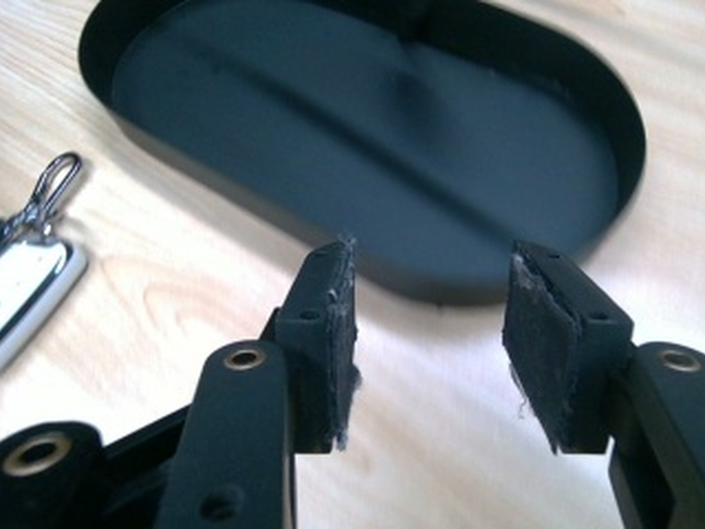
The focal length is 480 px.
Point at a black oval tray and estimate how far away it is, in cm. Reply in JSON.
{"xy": [415, 126], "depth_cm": 24.7}
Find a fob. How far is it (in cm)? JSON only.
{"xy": [14, 292], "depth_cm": 19.7}
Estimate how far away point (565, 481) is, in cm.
17.0
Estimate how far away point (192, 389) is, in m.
0.191
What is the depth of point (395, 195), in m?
0.228
